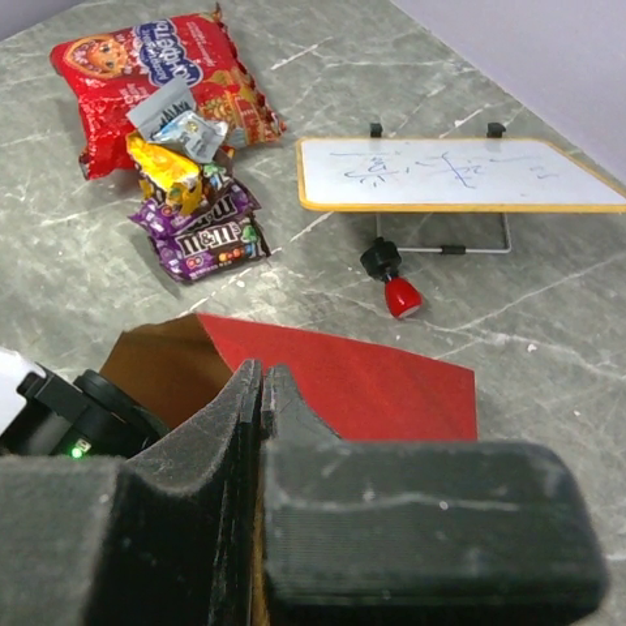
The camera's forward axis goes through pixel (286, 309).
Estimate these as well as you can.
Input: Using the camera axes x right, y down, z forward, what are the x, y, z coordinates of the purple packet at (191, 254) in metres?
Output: (-0.103, -0.059, 0.555)
